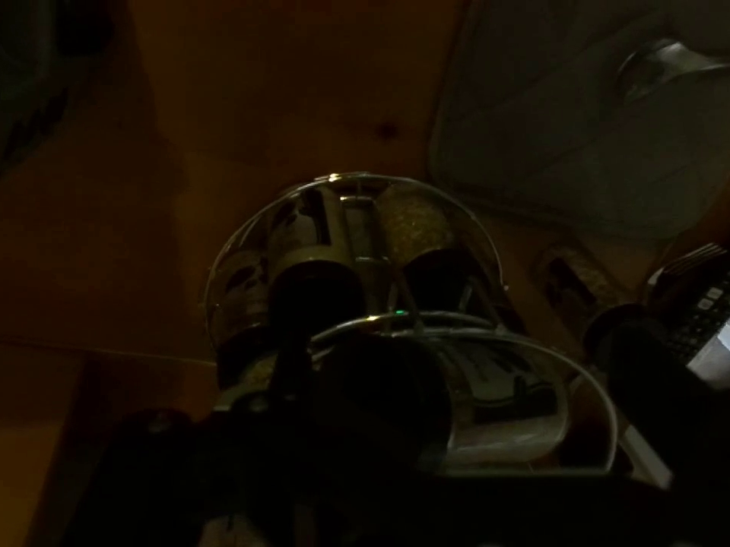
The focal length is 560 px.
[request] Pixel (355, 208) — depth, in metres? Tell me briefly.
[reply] The camera is 0.314 m from pixel (355, 208).
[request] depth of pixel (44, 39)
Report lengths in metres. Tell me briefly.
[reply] 0.193 m, roughly.
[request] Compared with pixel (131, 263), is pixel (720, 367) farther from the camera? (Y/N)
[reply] Y.
